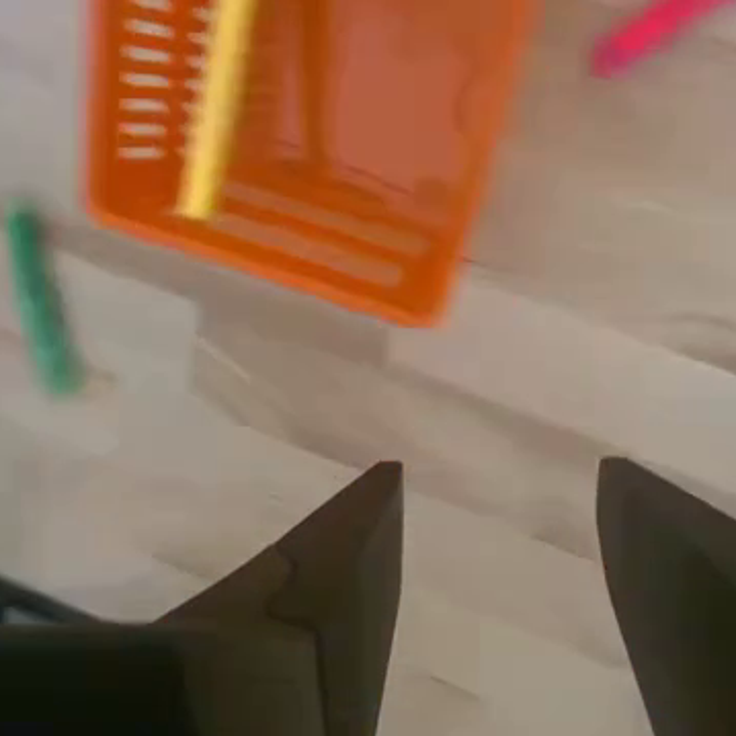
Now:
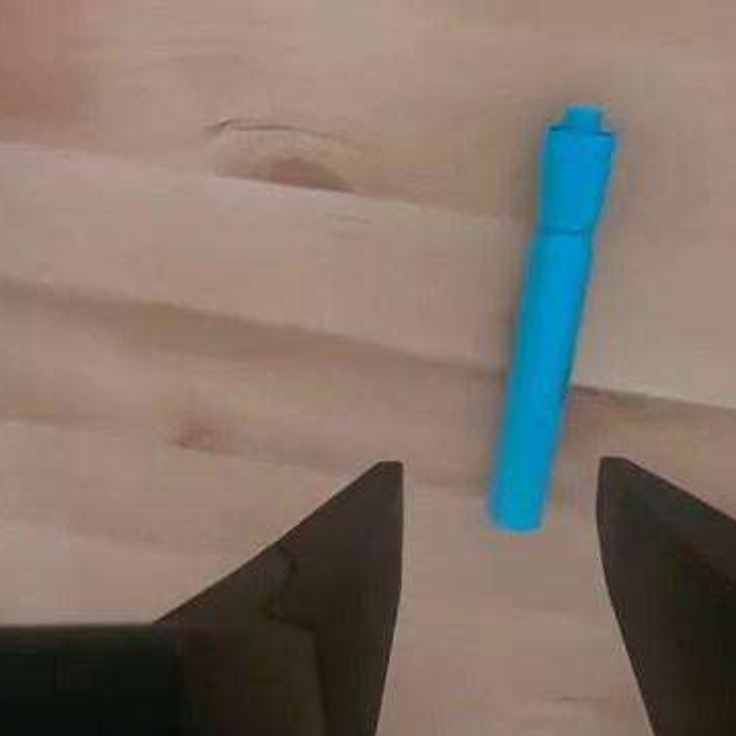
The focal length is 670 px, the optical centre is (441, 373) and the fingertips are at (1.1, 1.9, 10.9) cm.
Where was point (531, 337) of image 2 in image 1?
out of view
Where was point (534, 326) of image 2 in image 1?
out of view
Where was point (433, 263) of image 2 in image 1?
out of view
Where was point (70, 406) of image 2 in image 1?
[457, 486]
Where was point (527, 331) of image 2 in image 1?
out of view
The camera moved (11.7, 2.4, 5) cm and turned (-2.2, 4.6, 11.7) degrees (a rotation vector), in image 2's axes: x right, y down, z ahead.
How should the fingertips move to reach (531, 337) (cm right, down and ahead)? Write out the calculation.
Match in image 1: out of view, so can't triangulate
Depth by eye: about 18.1 cm
Right of the camera = (x - centre x) * depth / focal length = (531 - 441) * 18.1 / 670 = 2.4 cm
Down from the camera = (y - centre y) * depth / focal length = (337 - 373) * 18.1 / 670 = -1.0 cm
Offset = (right, down, depth) - fingertips = (2.4, -1.0, 18.1) - (1.1, 1.9, 10.9) = (1.3, -2.9, 7.2) cm
If I closed now, would that point be between the fingertips? no
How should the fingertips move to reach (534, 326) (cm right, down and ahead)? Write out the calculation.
Match in image 1: out of view, so can't triangulate
Depth by eye: about 18.0 cm
Right of the camera = (x - centre x) * depth / focal length = (534 - 441) * 18.0 / 670 = 2.5 cm
Down from the camera = (y - centre y) * depth / focal length = (326 - 373) * 18.0 / 670 = -1.3 cm
Offset = (right, down, depth) - fingertips = (2.5, -1.3, 18.0) - (1.1, 1.9, 10.9) = (1.4, -3.2, 7.1) cm
If I closed now, would that point be between the fingertips? no
